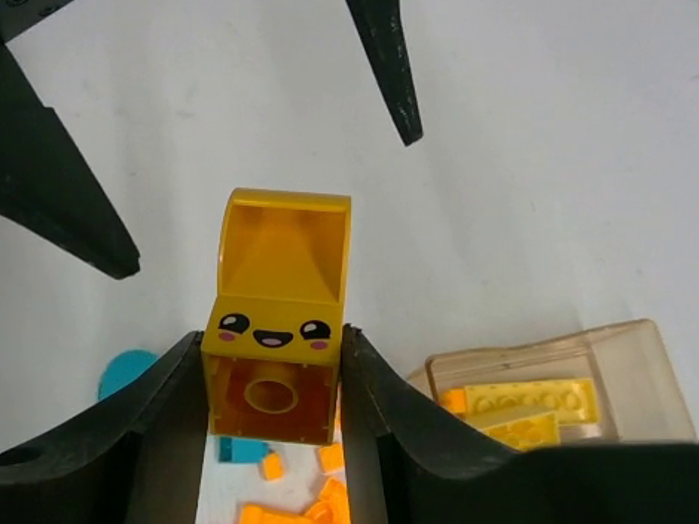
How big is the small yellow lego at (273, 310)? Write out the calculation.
True size ~ 6.3 cm
Edges: (263, 438), (284, 193)
Size in the image = sqrt((284 - 263)**2 + (438 - 193)**2) = 246 px
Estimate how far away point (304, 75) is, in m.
0.48
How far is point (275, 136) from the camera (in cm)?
46.2
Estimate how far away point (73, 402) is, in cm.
38.2
